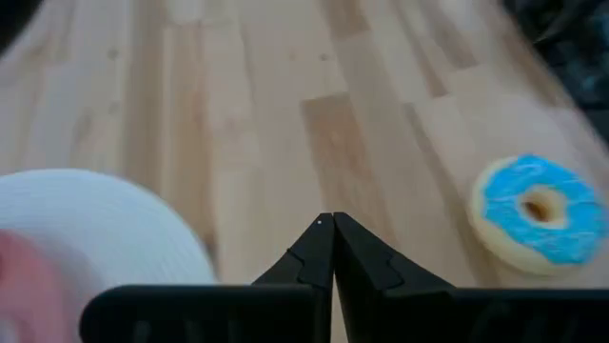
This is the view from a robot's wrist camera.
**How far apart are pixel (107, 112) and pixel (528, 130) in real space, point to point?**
Roughly 15.3 inches

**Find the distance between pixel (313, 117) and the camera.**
Roughly 11.1 inches

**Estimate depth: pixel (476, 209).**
Roughly 8.4 inches

